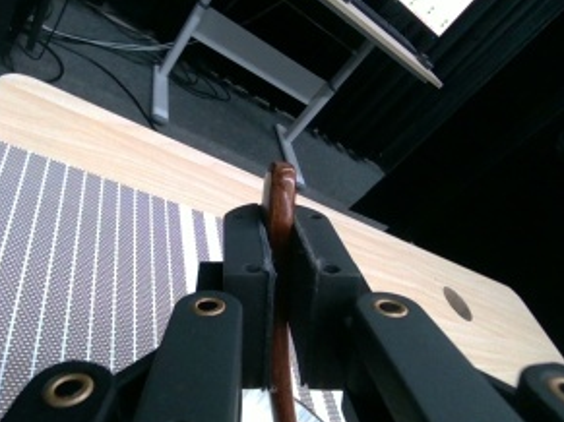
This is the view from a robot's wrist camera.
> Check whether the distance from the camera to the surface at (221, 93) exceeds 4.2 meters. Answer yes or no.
No
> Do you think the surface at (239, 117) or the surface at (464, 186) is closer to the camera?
The surface at (464, 186)
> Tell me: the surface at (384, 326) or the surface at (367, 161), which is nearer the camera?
The surface at (384, 326)
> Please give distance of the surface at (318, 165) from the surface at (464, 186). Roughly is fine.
0.9 meters
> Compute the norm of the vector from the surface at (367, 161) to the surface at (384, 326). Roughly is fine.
3.0 meters
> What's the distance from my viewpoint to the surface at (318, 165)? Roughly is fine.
2.4 meters
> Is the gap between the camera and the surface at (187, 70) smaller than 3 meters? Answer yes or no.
Yes
